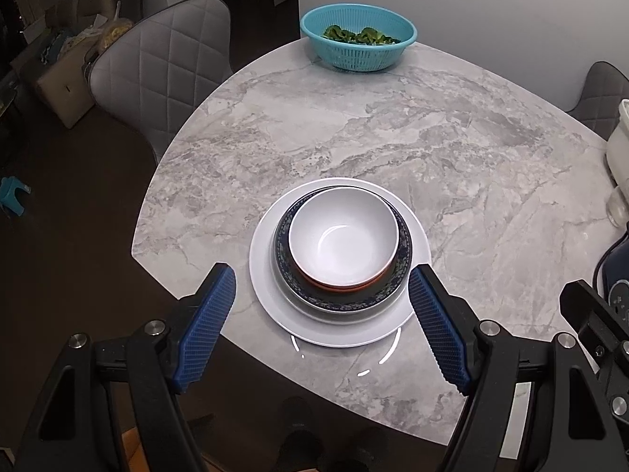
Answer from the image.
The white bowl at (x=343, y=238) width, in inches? 4.4in
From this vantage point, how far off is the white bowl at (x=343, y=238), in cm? 32.0cm
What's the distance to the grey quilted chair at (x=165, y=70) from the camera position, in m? 0.651m
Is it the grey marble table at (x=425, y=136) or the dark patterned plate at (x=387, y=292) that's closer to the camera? The dark patterned plate
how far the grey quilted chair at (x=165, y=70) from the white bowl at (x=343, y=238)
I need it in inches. 26.5in
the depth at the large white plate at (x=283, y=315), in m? 0.304m
